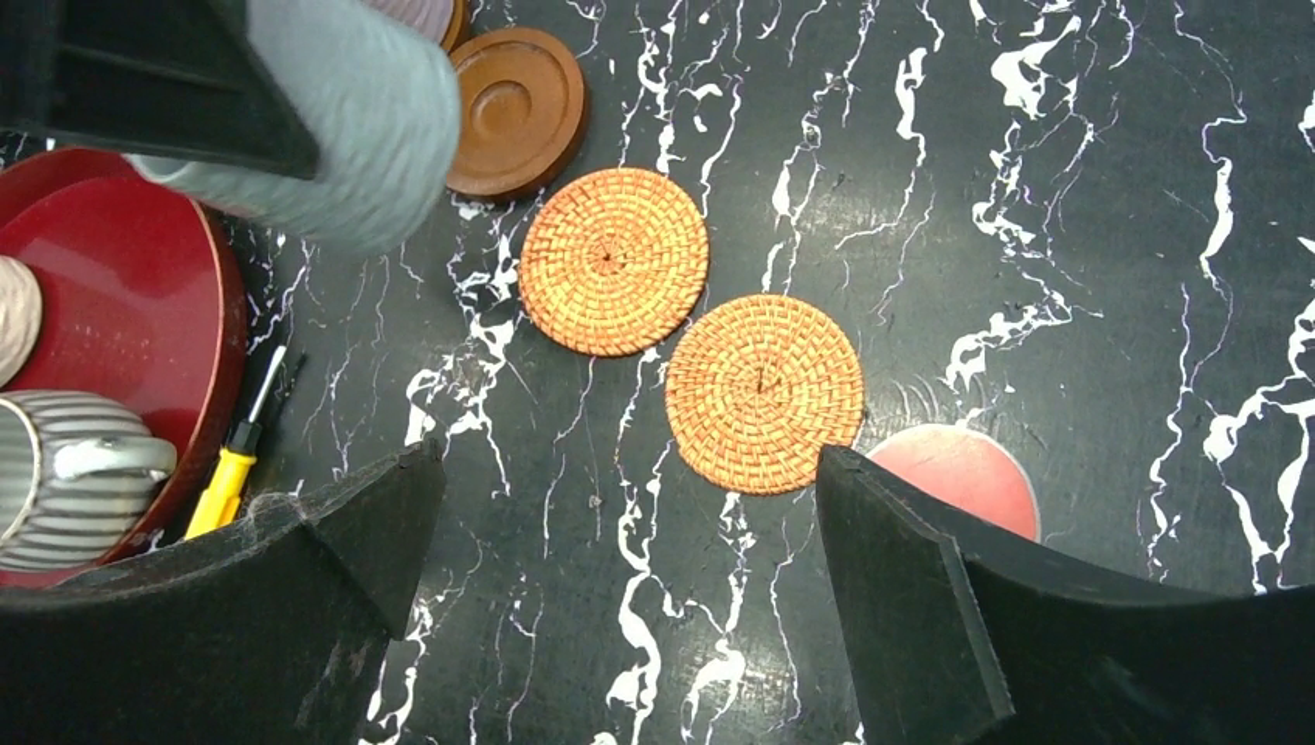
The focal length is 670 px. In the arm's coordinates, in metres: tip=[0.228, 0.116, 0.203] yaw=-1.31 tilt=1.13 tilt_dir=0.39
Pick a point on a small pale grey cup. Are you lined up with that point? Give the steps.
Small pale grey cup: pixel (84, 461)
Going straight down, the gripper lands at: (743, 505)
Gap right in the picture ≈ -0.322 m
Gap up in the picture ≈ 0.025 m
Picture right, in the arm's axes = (cos(yaw), sin(yaw)) = (cos(-1.31), sin(-1.31)) = (0.258, -0.966)
Picture up, in the arm's axes = (-sin(yaw), cos(yaw)) = (0.966, 0.258)
Move = gap right × picture right + gap up × picture up = -0.322 × (0.258, -0.966) + 0.025 × (0.966, 0.258) = (-0.059, 0.318) m
New position = tip + move = (0.228, 0.116) + (-0.059, 0.318) = (0.169, 0.434) m
Distance to move = √((-0.059)² + 0.318²) = 0.323 m
Lined up (within 0.02 m)? 0.323 ≥ 0.02, so no
